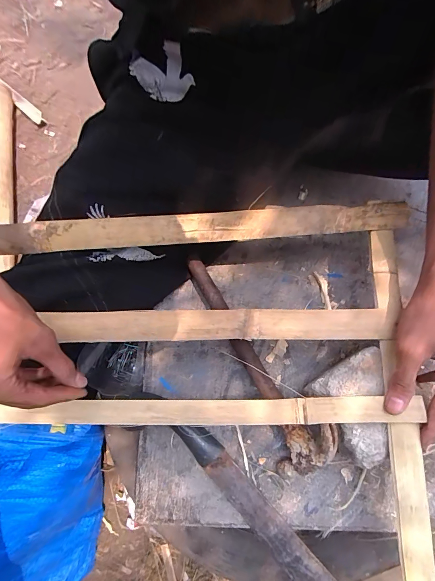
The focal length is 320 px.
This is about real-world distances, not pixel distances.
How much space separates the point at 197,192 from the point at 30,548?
1.870ft

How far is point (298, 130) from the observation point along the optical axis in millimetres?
396

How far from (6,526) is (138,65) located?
59.1 centimetres

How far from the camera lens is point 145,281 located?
438 mm

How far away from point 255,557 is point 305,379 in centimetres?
25.8

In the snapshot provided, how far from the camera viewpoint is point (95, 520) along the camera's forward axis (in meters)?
0.57

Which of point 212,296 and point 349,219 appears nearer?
point 349,219

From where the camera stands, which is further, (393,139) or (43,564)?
(43,564)

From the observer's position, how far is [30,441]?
40.7cm

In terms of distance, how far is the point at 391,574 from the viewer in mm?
430

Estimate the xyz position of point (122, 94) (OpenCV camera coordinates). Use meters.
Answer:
(-0.111, -0.226, 0.429)

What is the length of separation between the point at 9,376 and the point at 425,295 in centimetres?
36.8

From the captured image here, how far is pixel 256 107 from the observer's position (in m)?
0.40

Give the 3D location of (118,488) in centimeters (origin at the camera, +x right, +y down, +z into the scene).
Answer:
(-20.4, 41.1, 61.8)

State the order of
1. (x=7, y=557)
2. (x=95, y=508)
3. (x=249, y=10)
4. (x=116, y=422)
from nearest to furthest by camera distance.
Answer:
(x=249, y=10) < (x=116, y=422) < (x=7, y=557) < (x=95, y=508)

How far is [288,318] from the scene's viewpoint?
0.34 m

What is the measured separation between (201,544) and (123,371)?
0.28 m

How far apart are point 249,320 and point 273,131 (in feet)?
0.73

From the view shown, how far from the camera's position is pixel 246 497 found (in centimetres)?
35.4

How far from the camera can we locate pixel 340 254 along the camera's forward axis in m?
0.46

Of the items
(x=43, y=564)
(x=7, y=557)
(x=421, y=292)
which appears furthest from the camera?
(x=43, y=564)

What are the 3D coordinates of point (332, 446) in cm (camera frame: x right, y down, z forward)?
(12.2, 16.5, 31.3)

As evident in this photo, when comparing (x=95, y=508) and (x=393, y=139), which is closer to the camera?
(x=393, y=139)
